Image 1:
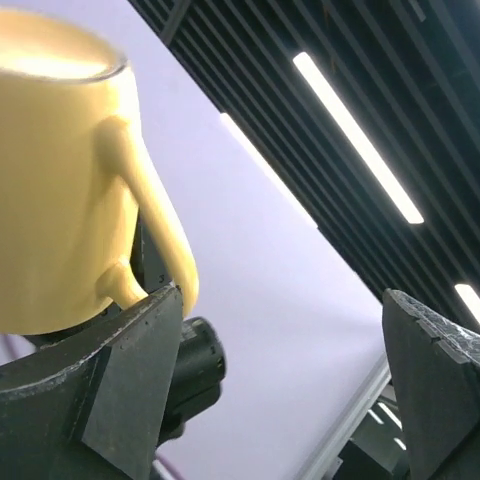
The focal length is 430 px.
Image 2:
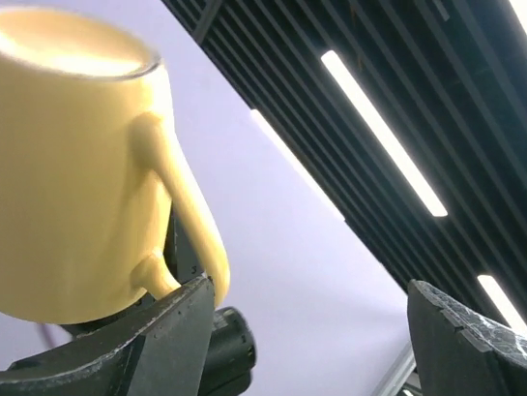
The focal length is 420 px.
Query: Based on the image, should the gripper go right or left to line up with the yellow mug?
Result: Left
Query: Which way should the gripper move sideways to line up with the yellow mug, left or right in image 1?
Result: Left
